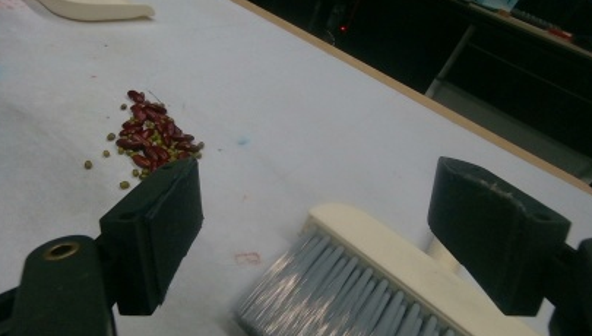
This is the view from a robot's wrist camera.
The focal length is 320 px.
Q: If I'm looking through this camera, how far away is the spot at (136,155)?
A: About 207 mm.
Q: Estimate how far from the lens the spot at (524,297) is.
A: About 69 mm.
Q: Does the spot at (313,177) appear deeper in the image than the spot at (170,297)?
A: Yes.
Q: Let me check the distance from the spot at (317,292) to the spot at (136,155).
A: About 144 mm.
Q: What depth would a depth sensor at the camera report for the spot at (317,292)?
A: About 169 mm.
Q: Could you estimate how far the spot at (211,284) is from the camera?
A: About 162 mm.
